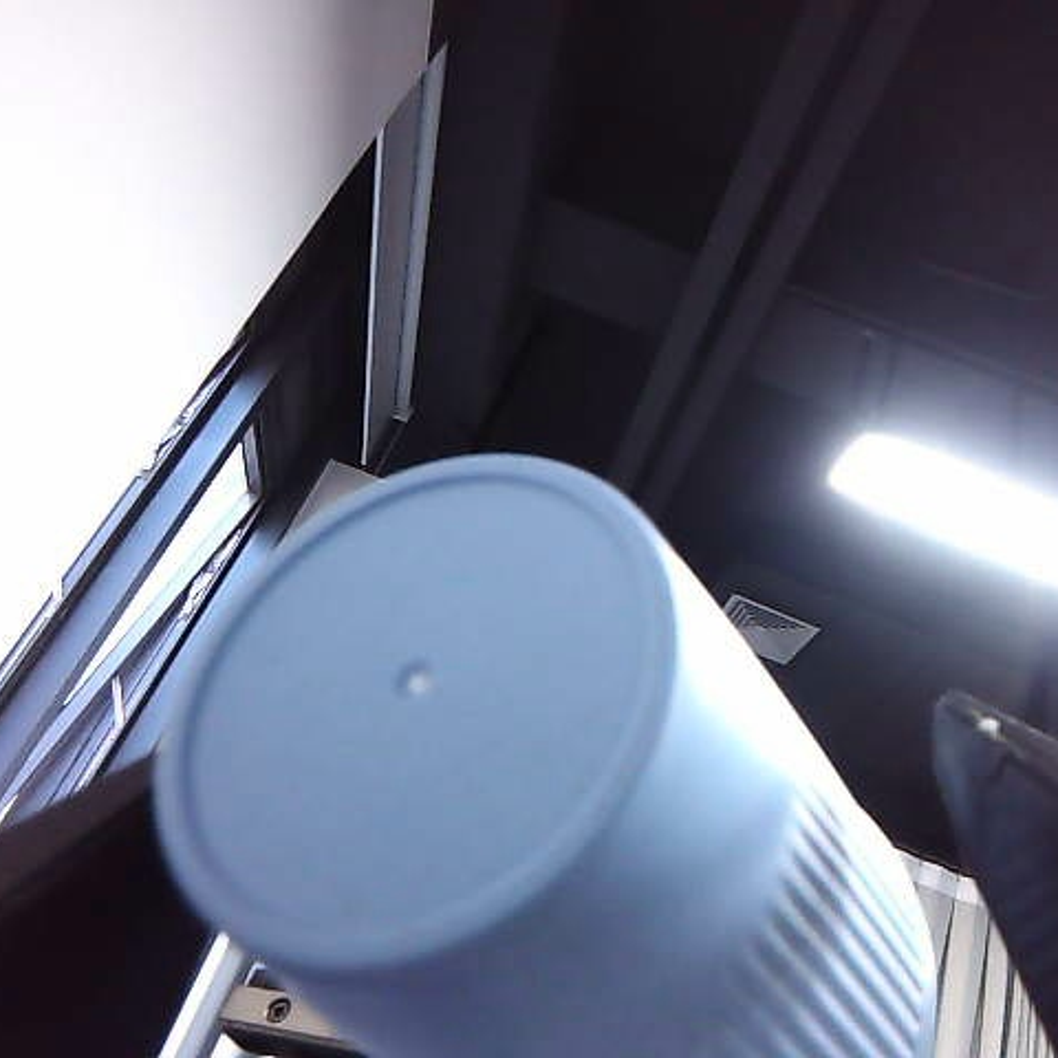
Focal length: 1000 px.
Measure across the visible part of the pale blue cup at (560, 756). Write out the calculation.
Actual span ≈ 6.7 cm
Opposite edges: (157, 756), (823, 756)
Span in pixels = 823 - 157 = 666 px
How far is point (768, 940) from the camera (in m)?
0.093
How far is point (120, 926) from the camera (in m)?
0.090
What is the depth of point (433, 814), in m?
0.082
